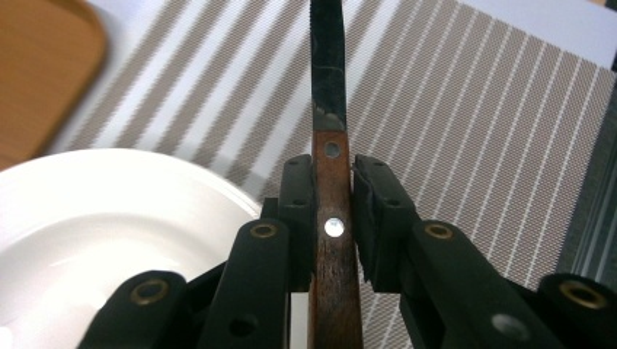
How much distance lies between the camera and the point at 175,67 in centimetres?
19.7

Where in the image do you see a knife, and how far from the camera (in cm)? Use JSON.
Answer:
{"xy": [332, 181], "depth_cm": 9.6}

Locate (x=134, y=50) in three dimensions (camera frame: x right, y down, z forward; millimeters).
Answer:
(-109, -78, 198)

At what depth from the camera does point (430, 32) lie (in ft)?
0.697

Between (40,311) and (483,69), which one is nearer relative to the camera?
(40,311)

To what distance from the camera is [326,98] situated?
0.375ft

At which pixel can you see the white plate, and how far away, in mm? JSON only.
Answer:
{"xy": [109, 218], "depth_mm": 155}

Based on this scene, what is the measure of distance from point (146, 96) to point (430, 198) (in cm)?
18.3

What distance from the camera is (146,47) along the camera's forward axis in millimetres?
199

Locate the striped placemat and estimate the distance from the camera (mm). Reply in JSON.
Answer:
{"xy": [453, 122], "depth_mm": 200}

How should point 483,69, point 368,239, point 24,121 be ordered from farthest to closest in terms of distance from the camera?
point 483,69 > point 24,121 > point 368,239

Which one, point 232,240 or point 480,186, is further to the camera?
point 480,186

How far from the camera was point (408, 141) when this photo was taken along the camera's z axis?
19.6cm

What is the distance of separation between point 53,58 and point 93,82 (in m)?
0.028

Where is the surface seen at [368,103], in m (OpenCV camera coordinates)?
(0.038, -0.044, 0.199)

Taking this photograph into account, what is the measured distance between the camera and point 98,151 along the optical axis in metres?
0.149

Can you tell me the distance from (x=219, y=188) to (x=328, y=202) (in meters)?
0.073

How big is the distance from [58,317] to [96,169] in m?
0.080

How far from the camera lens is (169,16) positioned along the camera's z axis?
20.4cm

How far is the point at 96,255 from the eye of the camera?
16.0cm
